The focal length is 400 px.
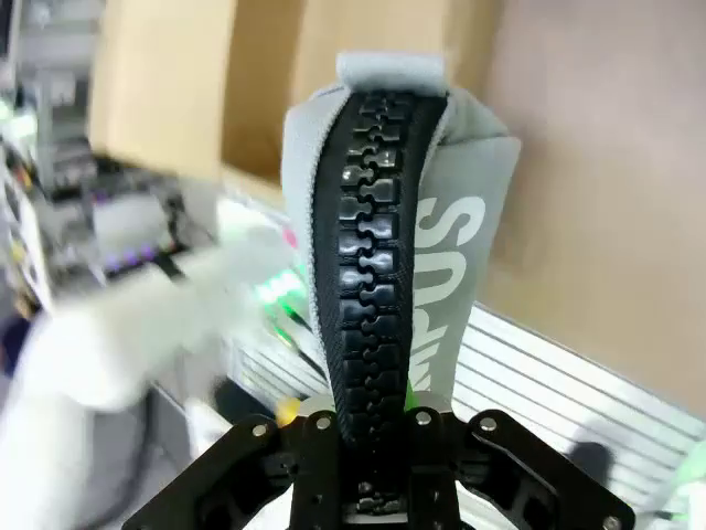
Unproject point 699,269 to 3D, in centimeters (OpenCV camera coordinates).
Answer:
(25.4, -0.2, 21.6)

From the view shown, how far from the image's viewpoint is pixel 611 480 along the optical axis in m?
0.440

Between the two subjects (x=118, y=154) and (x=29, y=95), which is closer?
(x=118, y=154)

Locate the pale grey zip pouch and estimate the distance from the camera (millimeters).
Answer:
[381, 211], 85 millimeters

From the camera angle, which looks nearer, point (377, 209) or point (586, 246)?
point (377, 209)

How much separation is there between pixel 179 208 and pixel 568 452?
2213 millimetres

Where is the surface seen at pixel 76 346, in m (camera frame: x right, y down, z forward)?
(-0.288, 0.076, 0.347)

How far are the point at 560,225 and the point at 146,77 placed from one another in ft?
1.291

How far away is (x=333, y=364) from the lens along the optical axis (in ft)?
0.314

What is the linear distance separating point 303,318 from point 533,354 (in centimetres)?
35.2

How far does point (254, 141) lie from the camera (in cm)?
35.7

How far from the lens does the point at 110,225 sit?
74.85 inches

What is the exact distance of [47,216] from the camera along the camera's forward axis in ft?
5.341

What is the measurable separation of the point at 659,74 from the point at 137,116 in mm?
456

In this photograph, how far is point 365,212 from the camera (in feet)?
0.278

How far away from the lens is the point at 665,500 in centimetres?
38.3

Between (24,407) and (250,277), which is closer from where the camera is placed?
(24,407)

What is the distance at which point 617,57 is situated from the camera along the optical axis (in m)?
0.208
